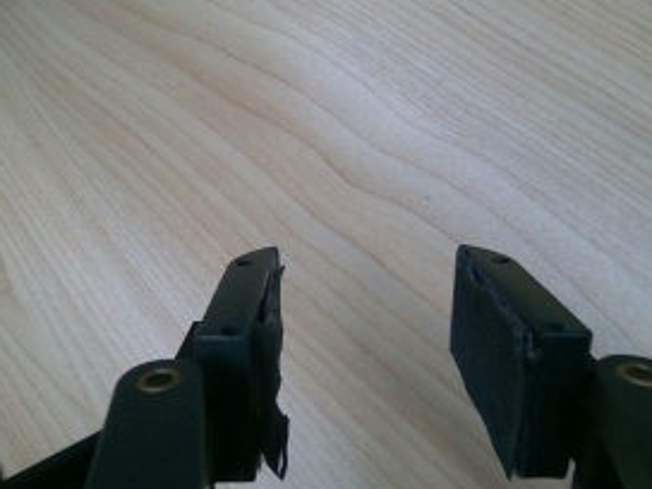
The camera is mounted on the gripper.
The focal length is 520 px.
### How far apart are the spot at (228, 82) and the spot at (557, 250) in real space, point to point? [m]
~0.122 metres.

### closer one? the spot at (99, 147) / the spot at (557, 250)
The spot at (557, 250).

### depth of the spot at (125, 118)
[m]
~0.188 metres.

